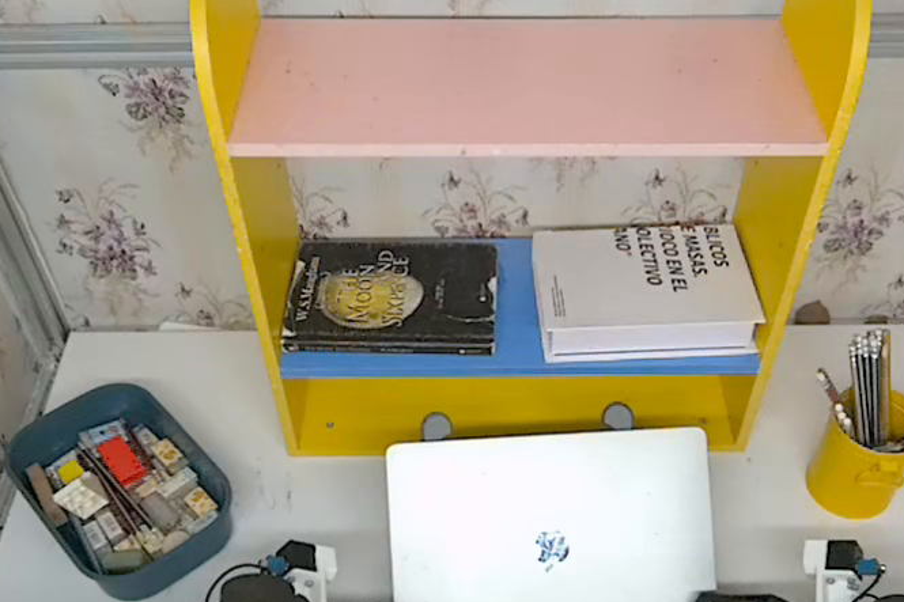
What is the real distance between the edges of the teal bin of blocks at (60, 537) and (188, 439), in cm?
16.1
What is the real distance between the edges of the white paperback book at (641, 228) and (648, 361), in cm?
15.4
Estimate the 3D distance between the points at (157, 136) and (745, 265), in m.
0.647
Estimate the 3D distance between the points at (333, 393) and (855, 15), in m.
0.671
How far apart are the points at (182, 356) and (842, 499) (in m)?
0.799
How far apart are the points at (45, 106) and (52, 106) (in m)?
0.009
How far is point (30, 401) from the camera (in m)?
1.202
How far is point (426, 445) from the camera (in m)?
0.941
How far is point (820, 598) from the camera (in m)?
0.866
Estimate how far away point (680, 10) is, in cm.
98.0
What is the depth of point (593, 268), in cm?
102.7
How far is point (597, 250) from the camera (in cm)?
106.6
